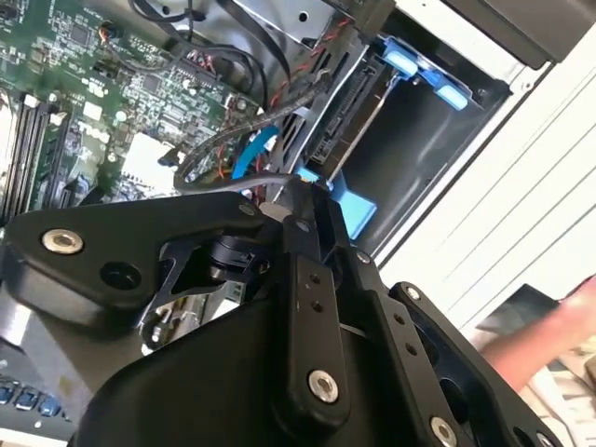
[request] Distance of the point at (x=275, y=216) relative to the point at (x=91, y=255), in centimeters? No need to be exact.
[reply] Straight line: 7 cm.
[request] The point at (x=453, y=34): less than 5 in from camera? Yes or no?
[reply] no
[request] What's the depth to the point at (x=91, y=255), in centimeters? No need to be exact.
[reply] Looks like 7 cm.
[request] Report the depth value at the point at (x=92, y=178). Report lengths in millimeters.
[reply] Roughly 342 mm.
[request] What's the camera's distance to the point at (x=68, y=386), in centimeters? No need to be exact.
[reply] Its depth is about 6 cm.
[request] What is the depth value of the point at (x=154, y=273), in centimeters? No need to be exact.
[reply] The camera is 8 cm from the point at (x=154, y=273).
